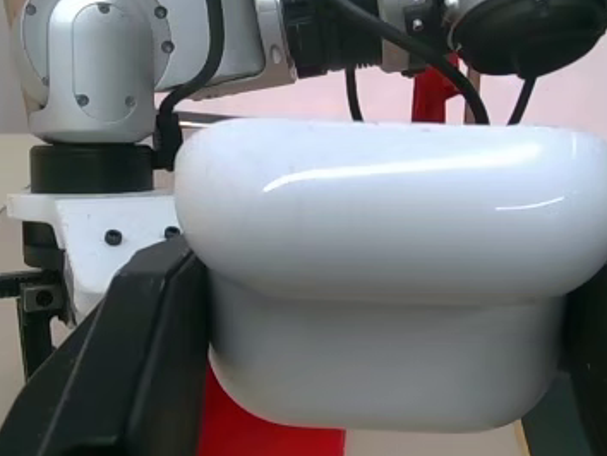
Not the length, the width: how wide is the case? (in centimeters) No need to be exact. 4cm
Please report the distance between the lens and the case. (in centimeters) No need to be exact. 8cm
